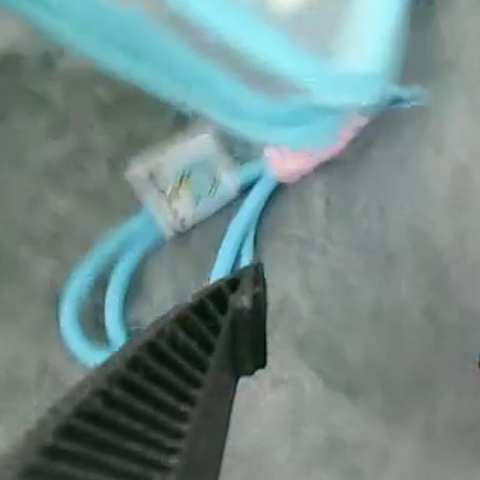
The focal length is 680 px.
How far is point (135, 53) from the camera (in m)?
0.19
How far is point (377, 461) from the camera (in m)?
0.23
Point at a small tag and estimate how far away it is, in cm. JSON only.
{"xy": [183, 180], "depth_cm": 23.1}
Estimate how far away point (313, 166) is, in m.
0.24
